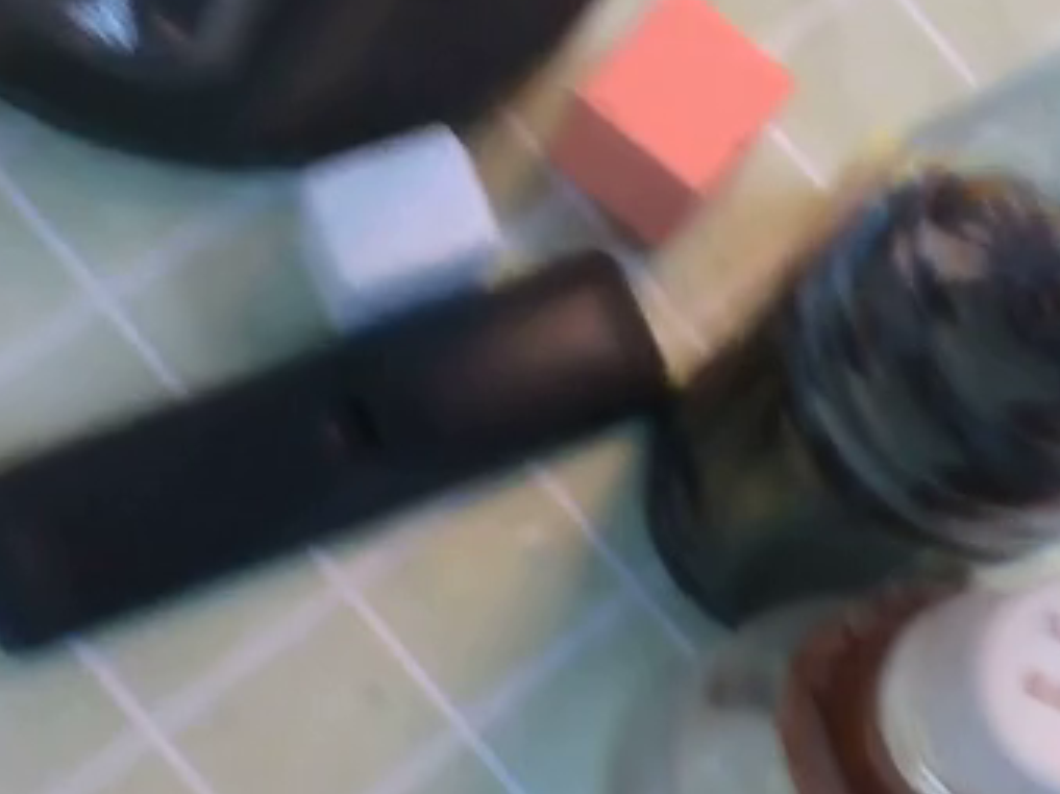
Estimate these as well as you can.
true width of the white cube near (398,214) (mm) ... 38
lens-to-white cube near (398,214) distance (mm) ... 374
